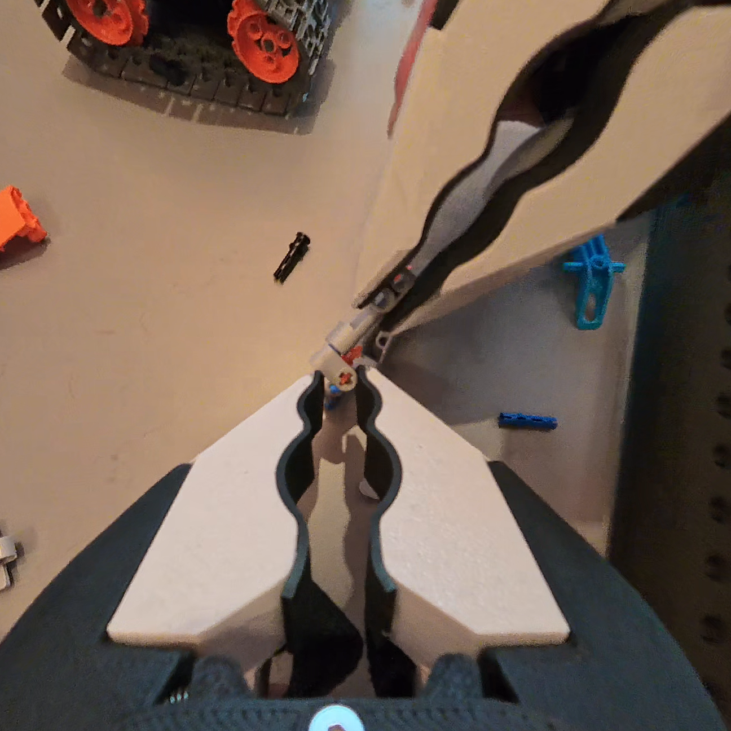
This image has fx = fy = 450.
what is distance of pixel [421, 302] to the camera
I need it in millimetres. 131mm
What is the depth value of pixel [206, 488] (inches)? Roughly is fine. 3in
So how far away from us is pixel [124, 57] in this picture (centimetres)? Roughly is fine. 25cm
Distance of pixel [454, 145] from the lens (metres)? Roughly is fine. 0.11m
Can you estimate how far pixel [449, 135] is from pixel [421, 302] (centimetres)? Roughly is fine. 4cm
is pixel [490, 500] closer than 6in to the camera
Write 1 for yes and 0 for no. 1
